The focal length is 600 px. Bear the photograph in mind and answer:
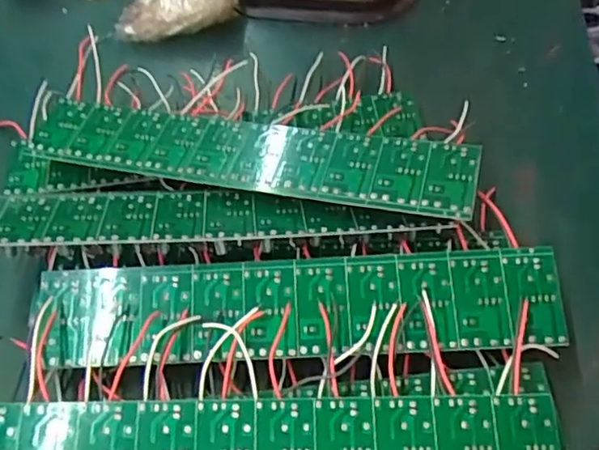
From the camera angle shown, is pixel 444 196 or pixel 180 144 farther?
pixel 180 144

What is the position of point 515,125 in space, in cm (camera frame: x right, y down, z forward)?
(11.0, -5.1, 30.5)

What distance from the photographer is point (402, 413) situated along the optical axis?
20.3 cm

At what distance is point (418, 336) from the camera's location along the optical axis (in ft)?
0.740

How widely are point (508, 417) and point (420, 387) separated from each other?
0.108 feet

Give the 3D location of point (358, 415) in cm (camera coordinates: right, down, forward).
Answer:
(2.0, 6.4, 20.3)

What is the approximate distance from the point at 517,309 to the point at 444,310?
0.027 m

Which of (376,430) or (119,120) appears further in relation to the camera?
(119,120)

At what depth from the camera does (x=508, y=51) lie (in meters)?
0.335

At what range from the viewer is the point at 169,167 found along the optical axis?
0.261m

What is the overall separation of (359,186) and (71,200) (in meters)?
0.120

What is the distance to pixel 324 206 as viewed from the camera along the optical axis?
0.244 metres

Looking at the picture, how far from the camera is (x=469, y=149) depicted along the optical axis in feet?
0.805

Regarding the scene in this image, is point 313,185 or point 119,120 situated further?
point 119,120

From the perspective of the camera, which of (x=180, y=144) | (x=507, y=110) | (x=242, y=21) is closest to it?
(x=180, y=144)

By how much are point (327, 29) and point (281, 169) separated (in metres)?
0.138

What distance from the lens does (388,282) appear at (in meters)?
0.232

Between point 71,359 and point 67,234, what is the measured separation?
0.157 ft

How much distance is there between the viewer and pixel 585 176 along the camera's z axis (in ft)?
0.935

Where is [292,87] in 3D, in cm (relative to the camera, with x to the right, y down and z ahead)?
(-0.4, -7.6, 32.9)

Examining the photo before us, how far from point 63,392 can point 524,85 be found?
0.270 metres

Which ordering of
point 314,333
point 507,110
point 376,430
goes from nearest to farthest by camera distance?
point 376,430 < point 314,333 < point 507,110

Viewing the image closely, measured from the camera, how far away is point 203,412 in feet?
0.670
